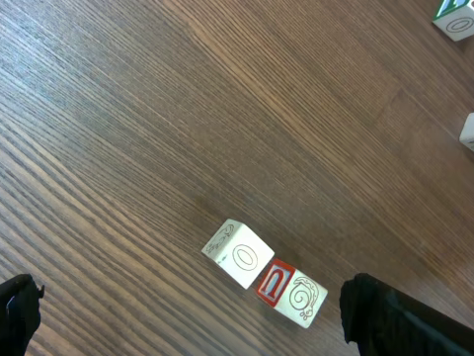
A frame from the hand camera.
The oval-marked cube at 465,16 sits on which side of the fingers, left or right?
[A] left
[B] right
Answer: [B]
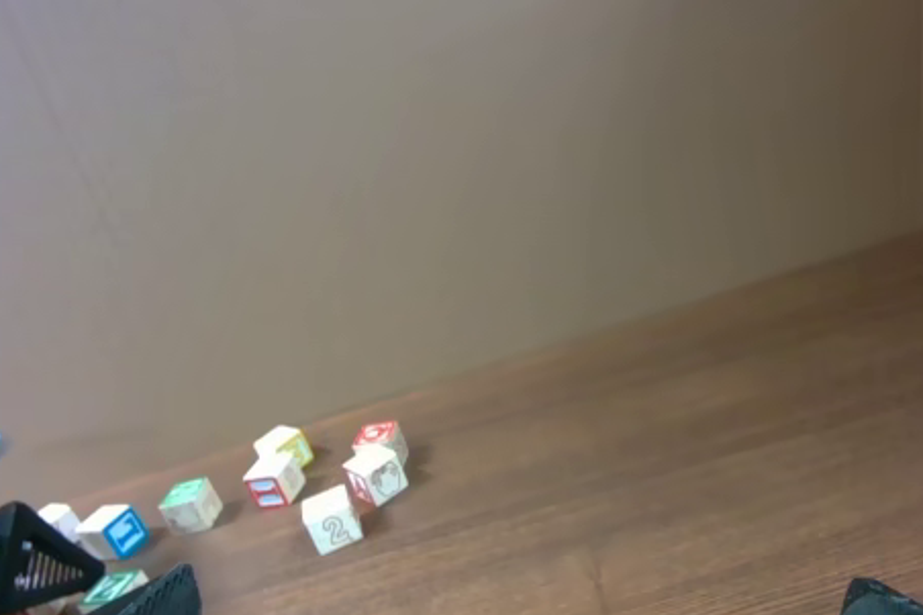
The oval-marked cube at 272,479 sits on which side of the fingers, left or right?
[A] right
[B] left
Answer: [B]
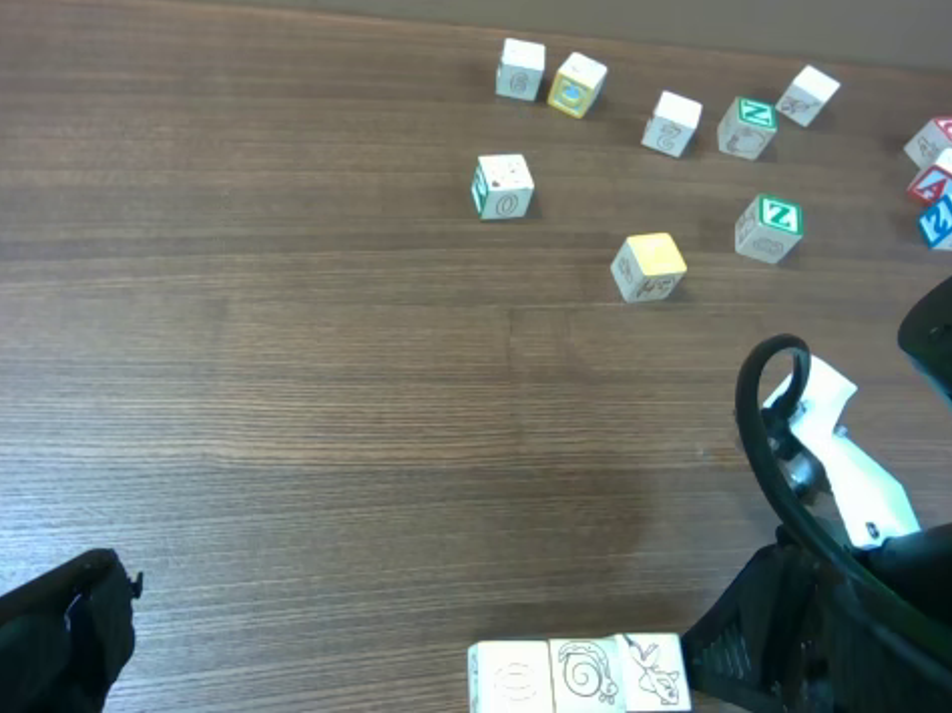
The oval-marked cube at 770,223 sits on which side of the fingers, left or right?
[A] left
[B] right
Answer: [B]
